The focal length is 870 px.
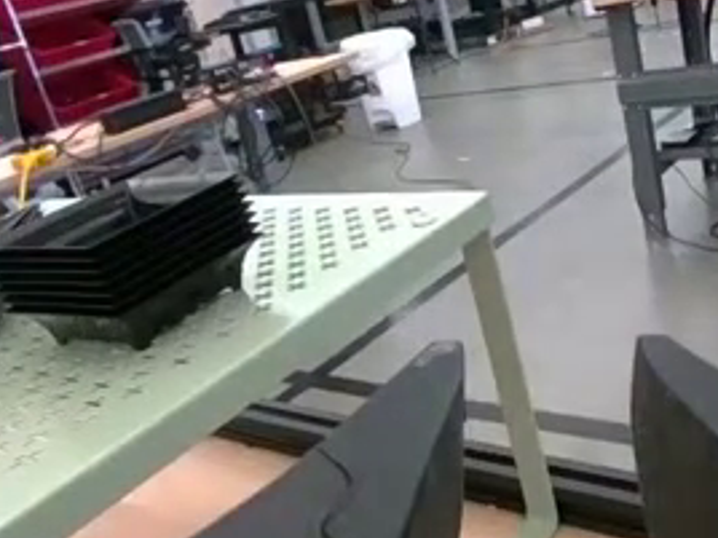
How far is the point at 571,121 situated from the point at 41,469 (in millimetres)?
4494

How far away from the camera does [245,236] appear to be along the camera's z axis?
11.43 inches

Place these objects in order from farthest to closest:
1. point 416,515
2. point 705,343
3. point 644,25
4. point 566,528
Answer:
point 644,25 > point 705,343 > point 566,528 > point 416,515

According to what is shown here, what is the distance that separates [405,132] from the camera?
16.813 ft

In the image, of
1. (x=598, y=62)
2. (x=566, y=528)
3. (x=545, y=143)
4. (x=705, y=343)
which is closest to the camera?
(x=566, y=528)

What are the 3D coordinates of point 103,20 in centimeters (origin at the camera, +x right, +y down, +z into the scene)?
(-152.8, -151.1, 535.6)

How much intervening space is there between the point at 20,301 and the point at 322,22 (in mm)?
6165

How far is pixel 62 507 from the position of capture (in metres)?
0.203

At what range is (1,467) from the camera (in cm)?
22.2

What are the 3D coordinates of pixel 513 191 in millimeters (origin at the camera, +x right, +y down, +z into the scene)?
(662, -332, 3634)

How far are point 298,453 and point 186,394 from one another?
284 millimetres

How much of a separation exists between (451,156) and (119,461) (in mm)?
4253

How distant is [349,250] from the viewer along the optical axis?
30.2 centimetres

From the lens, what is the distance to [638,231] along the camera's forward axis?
287.3 cm

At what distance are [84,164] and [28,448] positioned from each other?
2.400 meters

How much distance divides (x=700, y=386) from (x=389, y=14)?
21.360 feet

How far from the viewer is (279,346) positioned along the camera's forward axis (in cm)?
24.8

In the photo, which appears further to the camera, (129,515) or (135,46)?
(135,46)

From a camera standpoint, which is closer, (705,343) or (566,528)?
(566,528)

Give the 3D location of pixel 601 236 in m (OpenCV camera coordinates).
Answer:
(0.838, -0.111, 2.911)

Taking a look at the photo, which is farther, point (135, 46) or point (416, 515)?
point (135, 46)

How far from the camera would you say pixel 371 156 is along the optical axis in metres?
4.761

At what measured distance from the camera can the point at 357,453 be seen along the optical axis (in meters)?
0.074
